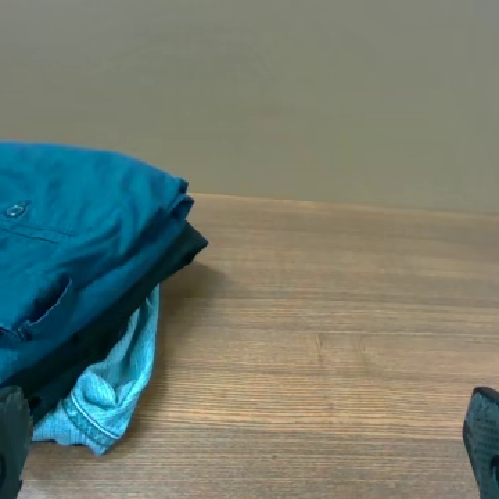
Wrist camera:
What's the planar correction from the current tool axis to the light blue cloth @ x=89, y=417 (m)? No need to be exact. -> Left by 0.09 m, down by 0.13 m.
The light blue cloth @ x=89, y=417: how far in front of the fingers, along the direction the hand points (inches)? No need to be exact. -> 5 in.
